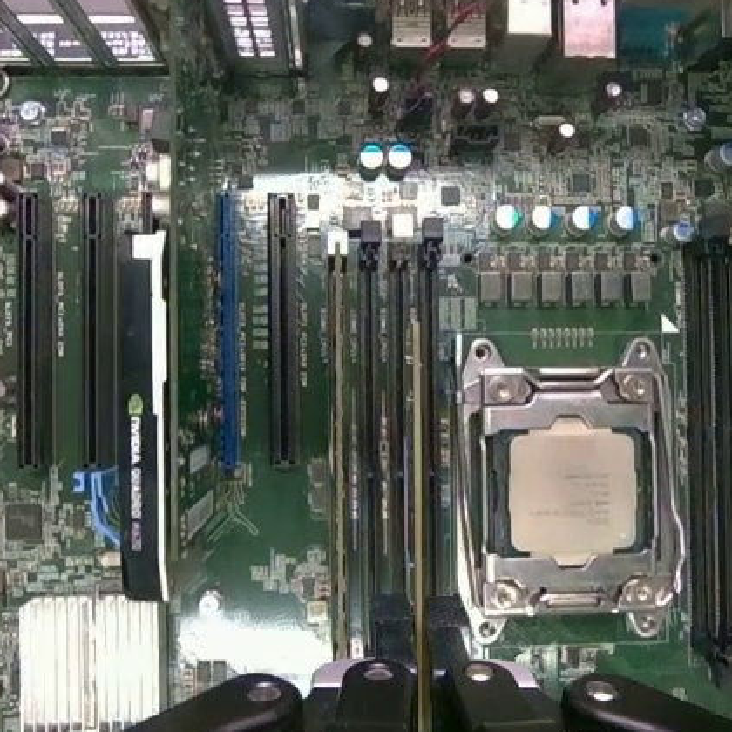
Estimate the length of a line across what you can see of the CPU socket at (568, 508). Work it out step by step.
Actual size ≈ 8.2 cm
Edges: (563, 368), (572, 612)
Size in the image = sqrt((572 - 563)^2 + (612 - 368)^2) = 244 px
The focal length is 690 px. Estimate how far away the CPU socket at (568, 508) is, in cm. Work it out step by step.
Depth = focal length * actual size / size in the image = 690 * 8.2 / 244 = 23.2 cm
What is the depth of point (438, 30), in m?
0.226
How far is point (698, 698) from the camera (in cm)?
23.8
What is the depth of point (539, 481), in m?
0.230
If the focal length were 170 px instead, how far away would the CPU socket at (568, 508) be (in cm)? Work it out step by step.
Depth = focal length * actual size / size in the image = 170 * 8.2 / 244 = 5.7 cm
